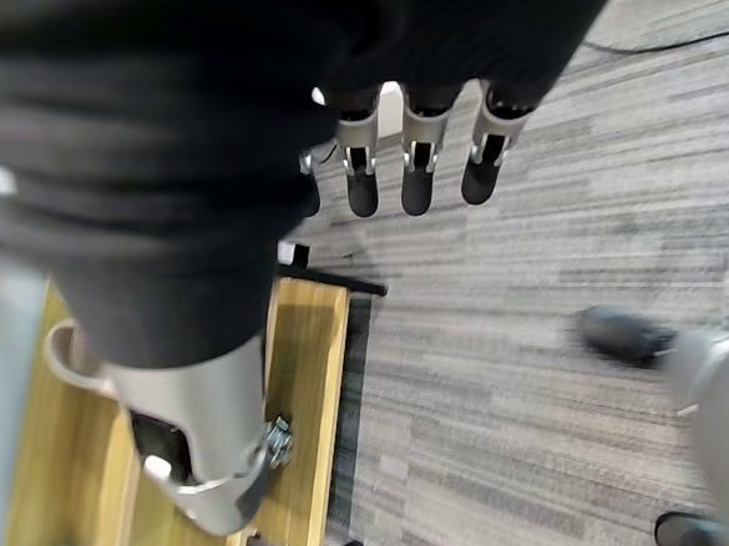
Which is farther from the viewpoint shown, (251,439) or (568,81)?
(568,81)

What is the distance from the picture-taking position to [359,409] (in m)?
0.847

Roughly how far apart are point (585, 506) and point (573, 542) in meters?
0.057

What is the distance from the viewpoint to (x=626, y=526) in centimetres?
54.8

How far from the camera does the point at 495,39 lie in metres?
0.064

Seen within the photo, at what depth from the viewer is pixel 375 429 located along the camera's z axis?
0.812 meters

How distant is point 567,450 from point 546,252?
1.025 feet

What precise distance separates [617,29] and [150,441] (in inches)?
34.06

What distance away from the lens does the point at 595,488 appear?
57.8cm

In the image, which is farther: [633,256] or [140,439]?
[633,256]

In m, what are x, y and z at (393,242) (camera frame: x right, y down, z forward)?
(0.063, -0.066, 0.869)

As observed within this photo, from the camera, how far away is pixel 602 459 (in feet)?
1.902

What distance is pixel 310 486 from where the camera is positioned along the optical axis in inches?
29.36

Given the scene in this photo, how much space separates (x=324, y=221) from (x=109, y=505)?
72.6cm

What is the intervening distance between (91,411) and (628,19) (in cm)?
106.8

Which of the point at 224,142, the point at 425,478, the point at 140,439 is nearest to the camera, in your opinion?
the point at 224,142

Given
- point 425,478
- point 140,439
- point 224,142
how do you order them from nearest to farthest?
1. point 224,142
2. point 140,439
3. point 425,478

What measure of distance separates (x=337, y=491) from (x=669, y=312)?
701 mm

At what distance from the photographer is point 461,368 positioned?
726 mm

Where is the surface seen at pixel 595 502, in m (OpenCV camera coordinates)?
(0.332, 0.333, 0.575)

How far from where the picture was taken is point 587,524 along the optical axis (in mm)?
575

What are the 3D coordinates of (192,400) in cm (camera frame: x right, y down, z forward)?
(-3.0, 2.2, 6.6)

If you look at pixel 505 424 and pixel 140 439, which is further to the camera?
pixel 505 424
